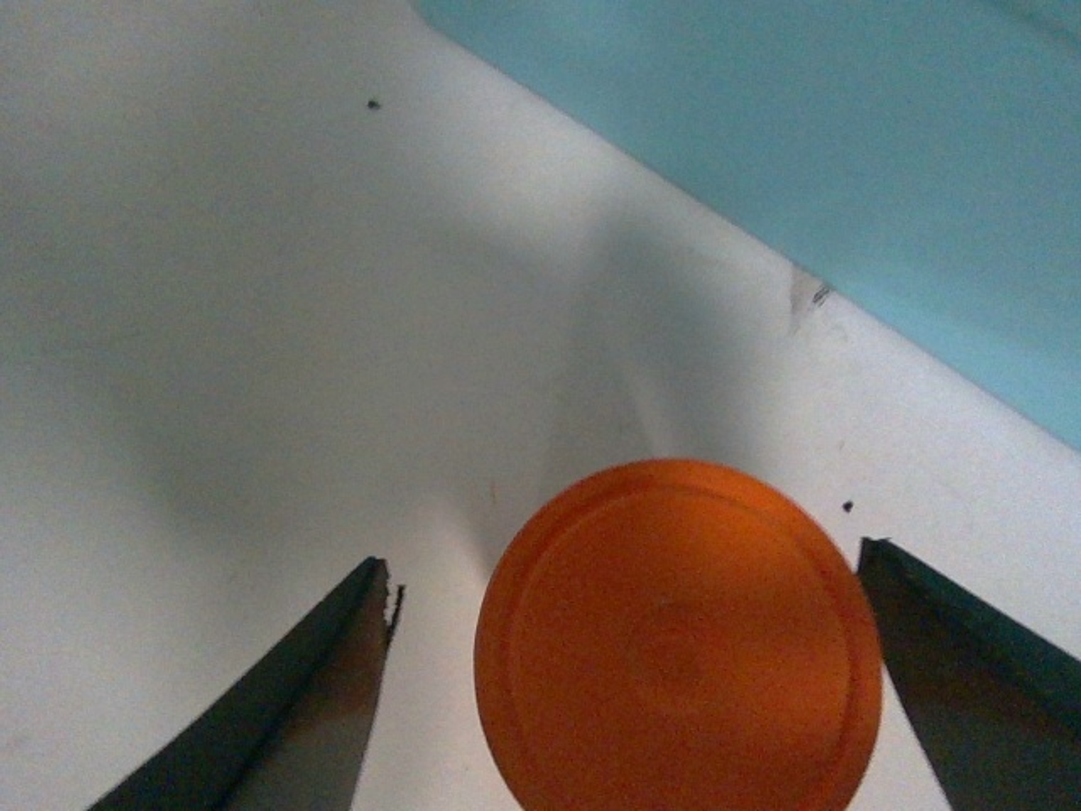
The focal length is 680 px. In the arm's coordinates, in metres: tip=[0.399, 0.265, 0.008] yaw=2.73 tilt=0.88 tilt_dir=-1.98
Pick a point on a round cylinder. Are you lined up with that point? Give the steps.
Round cylinder: pixel (679, 642)
Spot straight below the gripper: (593, 564)
Offset right in the image ≈ 0.008 m
Offset up in the image ≈ -0.012 m
Image right, in the arm's axes = (cos(yaw), sin(yaw)) = (cos(2.73), sin(2.73)) = (-0.916, 0.400)
Image up, in the arm's axes = (-sin(yaw), cos(yaw)) = (-0.400, -0.916)
Move = offset right · image right + offset up · image up = 0.008 · (-0.916, 0.400) + (-0.012) · (-0.400, -0.916) = (-0.003, 0.014) m
Target = tip + move = (0.399, 0.265) + (-0.003, 0.014) = (0.396, 0.279) m
Distance to move = √((-0.003)² + 0.014²) = 0.014 m
Lined up (within 0.02 m)? 0.014 < 0.02, so yes
